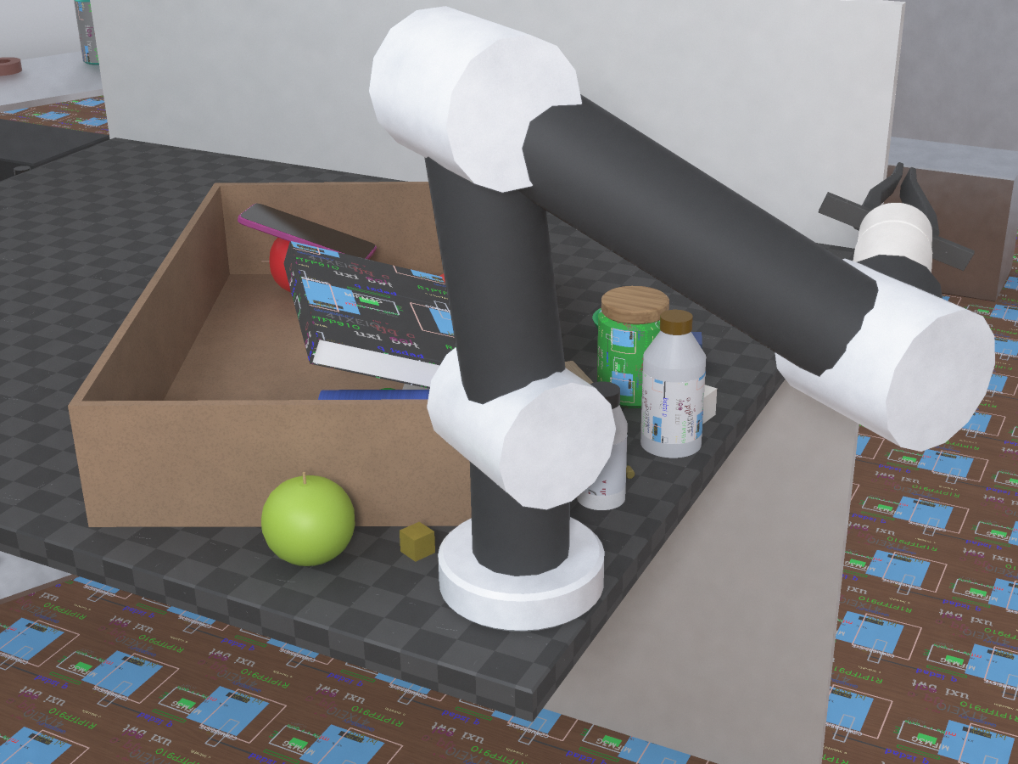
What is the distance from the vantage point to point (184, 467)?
119.7cm

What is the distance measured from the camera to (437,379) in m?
1.076

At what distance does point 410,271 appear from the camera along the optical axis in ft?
4.767

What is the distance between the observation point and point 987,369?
954 mm

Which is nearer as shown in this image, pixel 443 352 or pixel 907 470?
pixel 443 352

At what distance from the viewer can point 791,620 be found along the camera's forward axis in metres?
2.097

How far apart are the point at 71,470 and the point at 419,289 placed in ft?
1.251

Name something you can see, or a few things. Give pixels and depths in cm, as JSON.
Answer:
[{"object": "bottle", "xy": [673, 389], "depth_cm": 129.1}, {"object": "cube", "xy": [416, 542], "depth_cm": 116.3}]

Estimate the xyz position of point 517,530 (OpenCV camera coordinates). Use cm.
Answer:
(0.7, 11.4, 106.8)

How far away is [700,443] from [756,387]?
15.1cm

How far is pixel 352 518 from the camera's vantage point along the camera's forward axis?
1.155 m

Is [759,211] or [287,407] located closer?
[759,211]

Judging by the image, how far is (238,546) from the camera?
1.194 metres

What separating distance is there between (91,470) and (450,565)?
13.25 inches

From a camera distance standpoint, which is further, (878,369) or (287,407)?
(287,407)

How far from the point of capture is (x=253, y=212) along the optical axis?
164.0 cm

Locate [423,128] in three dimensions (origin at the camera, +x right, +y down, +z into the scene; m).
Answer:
(-0.056, -0.165, 0.906)

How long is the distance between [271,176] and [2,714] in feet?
3.506
